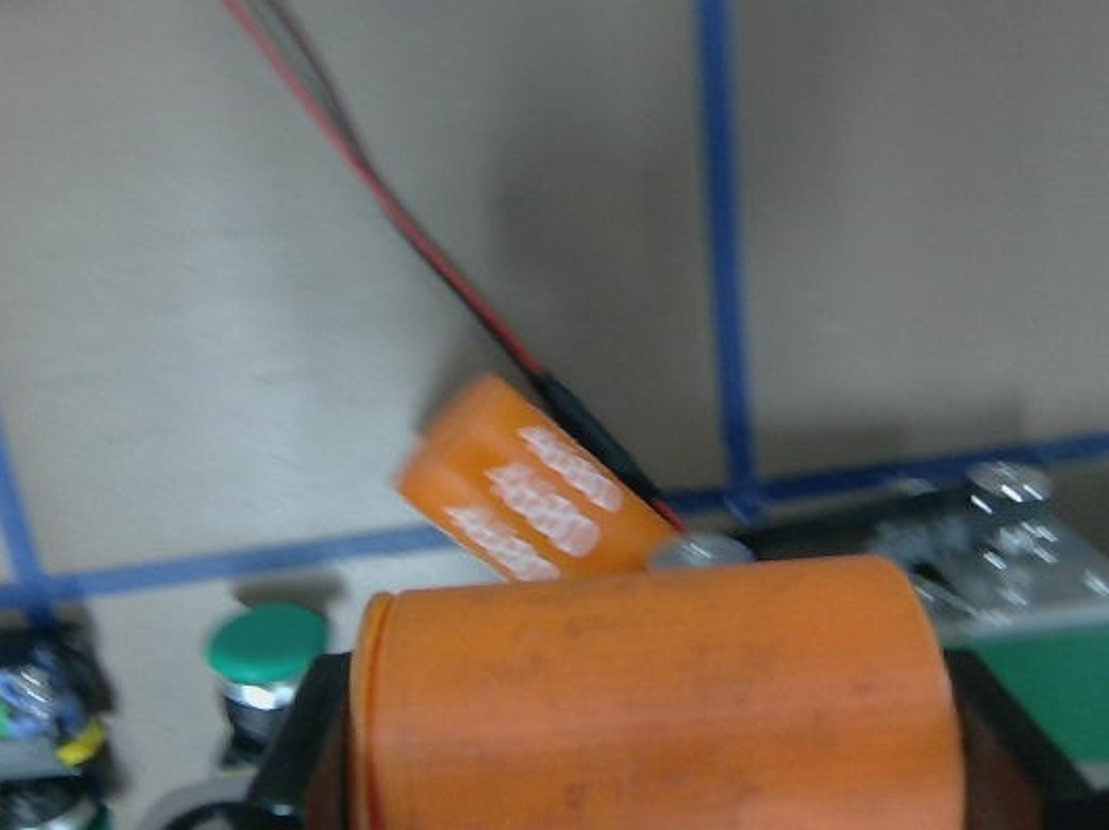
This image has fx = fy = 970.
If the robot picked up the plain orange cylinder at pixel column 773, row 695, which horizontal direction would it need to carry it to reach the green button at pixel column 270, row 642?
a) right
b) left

b) left

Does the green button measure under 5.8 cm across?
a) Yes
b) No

a) Yes

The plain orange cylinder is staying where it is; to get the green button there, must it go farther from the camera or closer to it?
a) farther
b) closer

b) closer

